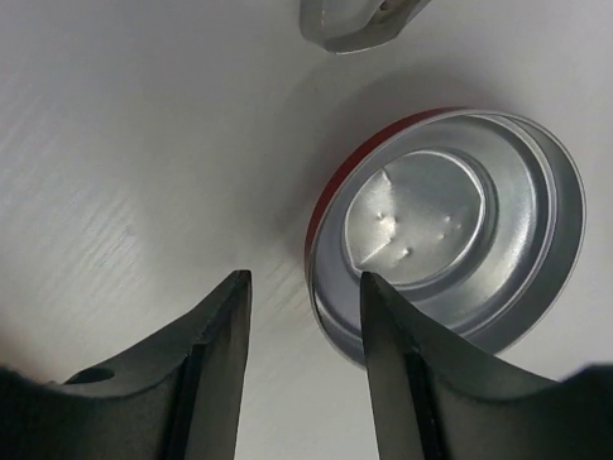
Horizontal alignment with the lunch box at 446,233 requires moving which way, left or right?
right
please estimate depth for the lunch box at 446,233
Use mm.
174 millimetres
